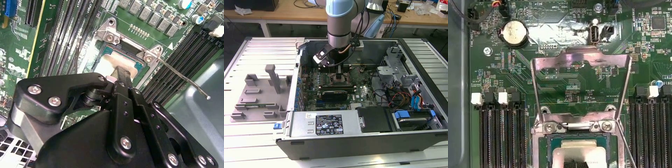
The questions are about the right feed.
Operator: How far from the open socket at pixel (539, 147) is the motherboard at pixel (656, 61), in metres? Round it. Leave out the unit.
Robot: 0.12
Operator: Please report the distance between the lens and the cpu at pixel (594, 160). Measure in metres. Round it. Leave out the unit.
Robot: 0.16
Operator: Could you estimate how far the spot at pixel (504, 9) is from the camera, in metres? Round it. Leave out the unit.
Robot: 0.16
Operator: Tell me the distance between the cpu at pixel (594, 160) and the spot at pixel (504, 9). Measure in metres. Round it. Leave out the unit.
Robot: 0.14
Operator: Now find how far the spot at pixel (655, 0) is from the spot at pixel (605, 112). Measure in metres. Round it. Leave out the unit.
Robot: 0.10
Operator: depth from camera for the motherboard at pixel (656, 61)
Measure in metres. Round it. Leave out the unit.
Robot: 0.17
Operator: Quick one: depth of the open socket at pixel (539, 147), in metres? Round it. Leave out the unit.
Robot: 0.16
